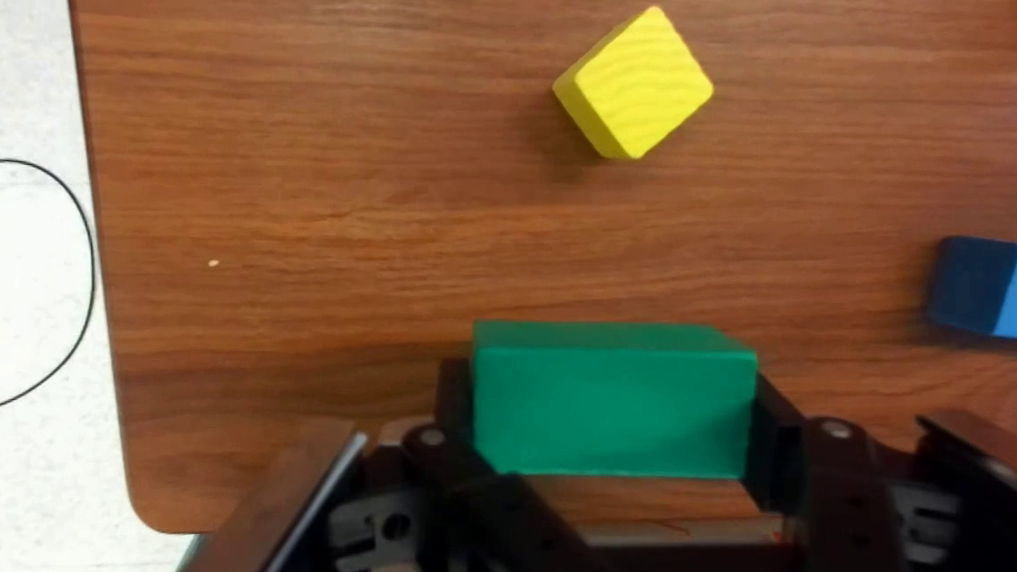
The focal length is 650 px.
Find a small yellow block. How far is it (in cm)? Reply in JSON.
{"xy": [633, 87], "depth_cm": 17.0}
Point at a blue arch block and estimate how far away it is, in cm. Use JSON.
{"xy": [994, 279], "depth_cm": 19.9}
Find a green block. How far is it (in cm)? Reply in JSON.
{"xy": [606, 397], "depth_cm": 14.2}
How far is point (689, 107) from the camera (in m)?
0.173
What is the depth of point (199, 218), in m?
0.200
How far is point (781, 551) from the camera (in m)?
0.096
